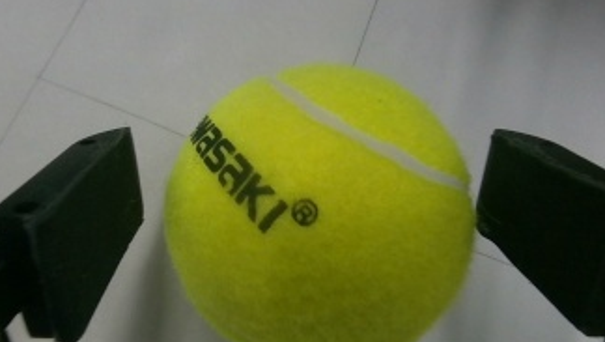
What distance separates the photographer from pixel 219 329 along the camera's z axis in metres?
0.07

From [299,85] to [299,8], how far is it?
0.284 feet

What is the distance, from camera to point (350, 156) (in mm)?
66

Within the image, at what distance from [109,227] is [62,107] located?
64mm

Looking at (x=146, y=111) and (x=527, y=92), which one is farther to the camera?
(x=527, y=92)

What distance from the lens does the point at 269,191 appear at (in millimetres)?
65

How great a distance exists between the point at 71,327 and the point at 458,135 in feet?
0.43

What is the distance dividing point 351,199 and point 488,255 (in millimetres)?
93

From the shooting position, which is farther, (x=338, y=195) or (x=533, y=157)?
(x=533, y=157)

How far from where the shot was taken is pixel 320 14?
0.15 meters

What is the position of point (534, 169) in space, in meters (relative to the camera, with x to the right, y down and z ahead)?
(0.047, 0.000, 0.084)

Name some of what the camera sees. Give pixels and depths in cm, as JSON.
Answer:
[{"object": "tennis ball", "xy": [318, 215], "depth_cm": 6.3}]

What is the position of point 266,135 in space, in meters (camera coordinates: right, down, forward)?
(-0.006, -0.006, 0.068)

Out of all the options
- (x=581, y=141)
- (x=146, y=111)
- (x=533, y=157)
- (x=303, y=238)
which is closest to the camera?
(x=303, y=238)

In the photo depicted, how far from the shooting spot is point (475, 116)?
5.93 inches

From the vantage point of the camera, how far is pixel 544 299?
136 millimetres

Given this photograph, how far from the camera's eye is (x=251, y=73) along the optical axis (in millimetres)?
139

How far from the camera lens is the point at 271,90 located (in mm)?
76
